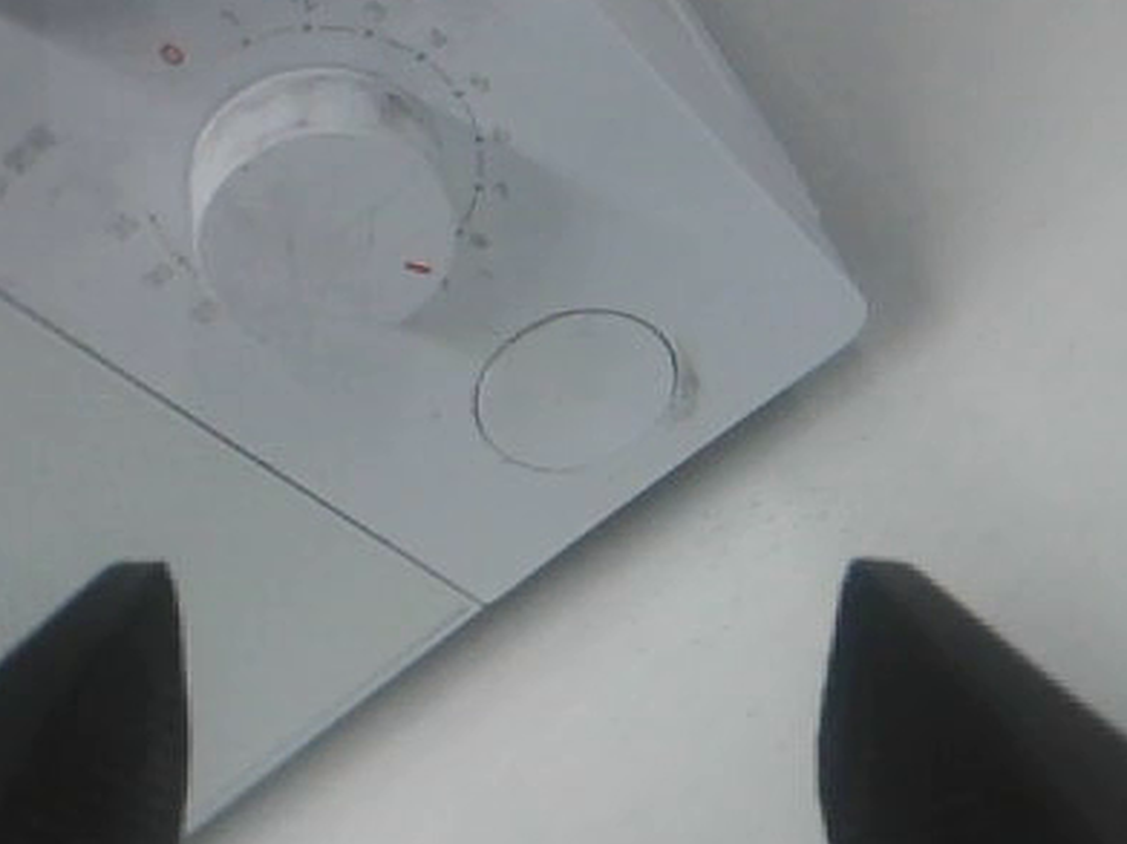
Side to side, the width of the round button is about 3.5 cm.
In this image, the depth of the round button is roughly 24.3 cm.
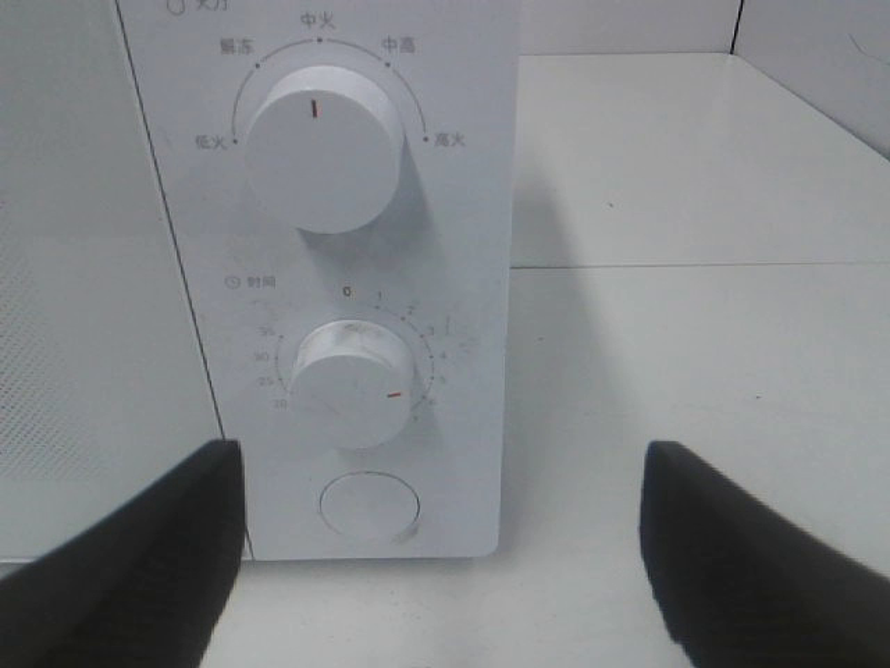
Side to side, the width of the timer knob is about 3.5 cm.
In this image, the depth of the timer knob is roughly 19.9 cm.
